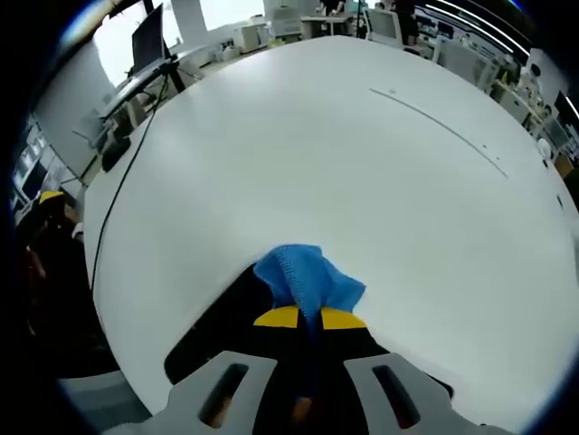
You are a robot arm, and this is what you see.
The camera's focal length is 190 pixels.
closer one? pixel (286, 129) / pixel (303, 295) Pixel (303, 295).
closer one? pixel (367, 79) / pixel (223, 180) Pixel (223, 180).
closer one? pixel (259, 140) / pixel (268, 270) Pixel (268, 270).
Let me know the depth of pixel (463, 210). 6.2 in.
